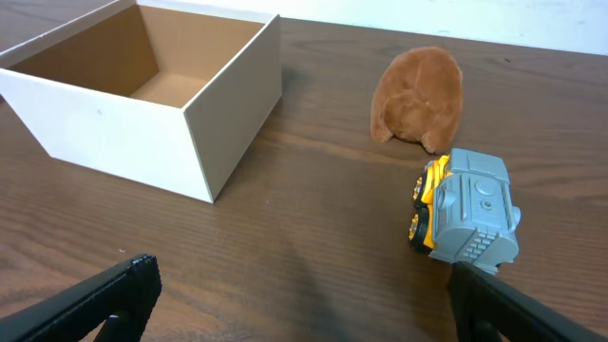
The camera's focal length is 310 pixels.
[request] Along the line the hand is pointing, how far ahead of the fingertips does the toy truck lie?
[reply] Around 8.9 cm forward.
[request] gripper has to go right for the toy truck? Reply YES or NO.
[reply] YES
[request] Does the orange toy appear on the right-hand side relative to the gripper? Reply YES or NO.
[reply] YES
